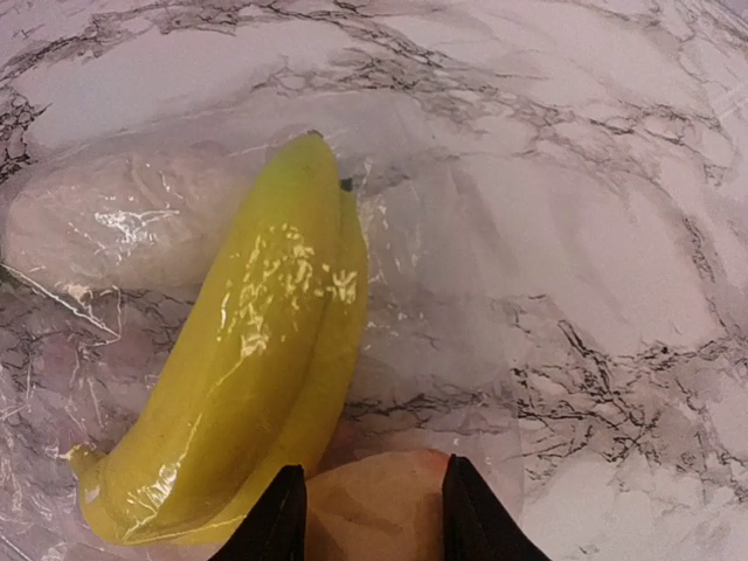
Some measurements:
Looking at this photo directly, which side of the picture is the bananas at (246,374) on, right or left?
left
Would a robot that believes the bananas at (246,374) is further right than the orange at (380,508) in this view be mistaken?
yes
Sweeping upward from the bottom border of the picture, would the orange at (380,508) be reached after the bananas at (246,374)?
no
